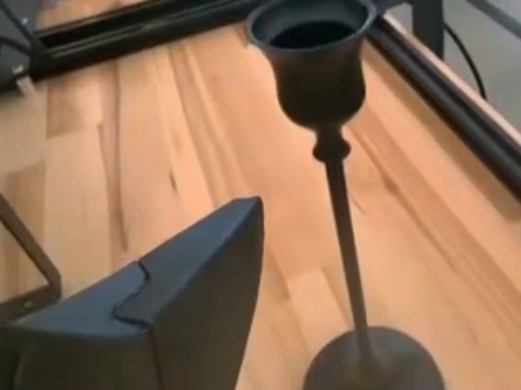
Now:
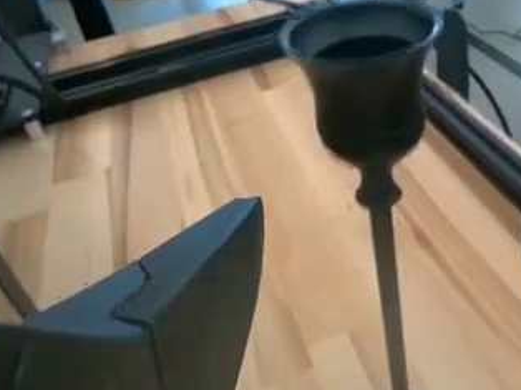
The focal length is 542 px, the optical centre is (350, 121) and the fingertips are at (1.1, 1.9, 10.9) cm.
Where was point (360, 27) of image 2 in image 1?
[311, 14]
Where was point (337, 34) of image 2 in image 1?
[292, 20]
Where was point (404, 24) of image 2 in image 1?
[345, 13]
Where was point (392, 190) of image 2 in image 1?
[343, 148]
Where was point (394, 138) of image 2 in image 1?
[340, 109]
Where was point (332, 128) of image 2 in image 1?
[290, 103]
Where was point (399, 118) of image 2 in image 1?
[344, 93]
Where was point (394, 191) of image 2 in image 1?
[344, 149]
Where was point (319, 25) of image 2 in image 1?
[276, 14]
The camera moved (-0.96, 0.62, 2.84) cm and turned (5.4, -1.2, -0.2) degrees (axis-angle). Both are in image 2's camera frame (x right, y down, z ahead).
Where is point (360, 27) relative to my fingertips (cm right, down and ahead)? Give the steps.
Match in image 1: (311, 14)
Lens distortion: small
Corrected for the turn = (311, 14) rotated by (-5.4, 1.2, 0.2) degrees = (323, 66)
Shift in y = 66 - 27 = 39 px
Pixels from centre = 66 - 121 = -55 px
Depth = (focal length × move down - pixels from centre × move ahead) / shift = (542 × 0.62 - (-55) × 2.84) / 39 = (336.04 - (-156.2)) / 39 = 492.24 / 39 = 12.6 cm
Right of the camera = (x - centre x) × depth / focal length = (360 - 350) × 12.6 / 542 = 0.2 cm
Down from the camera = (y - centre y) × depth / focal length = (27 - 121) × 12.6 / 542 = -2.2 cm
From the fingertips = (right, down, depth) - fingertips = (0.2, -2.2, 12.6) - (1.1, 1.9, 10.9) = (-0.9, -4.1, 1.7) cm
Between the fingers? no
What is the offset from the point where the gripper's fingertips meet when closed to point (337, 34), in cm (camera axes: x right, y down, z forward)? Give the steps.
Match in image 1: (292, 20)
Lens distortion: small
Corrected for the turn = (292, 20) rotated by (-5.4, 1.2, 0.2) degrees = (304, 72)
Shift in y = 72 - 34 = 38 px
Pixels from centre = 72 - 121 = -49 px
Depth = (focal length × move down - pixels from centre × move ahead) / shift = (542 × 0.62 - (-49) × 2.84) / 38 = (336.04 - (-139.16)) / 38 = 475.2 / 38 = 12.5 cm
Right of the camera = (x - centre x) × depth / focal length = (337 - 350) × 12.5 / 542 = -0.3 cm
Down from the camera = (y - centre y) × depth / focal length = (34 - 121) × 12.5 / 542 = -2.0 cm
From the fingertips = (right, down, depth) - fingertips = (-0.3, -2.0, 12.5) - (1.1, 1.9, 10.9) = (-1.4, -3.9, 1.6) cm
Between the fingers? no
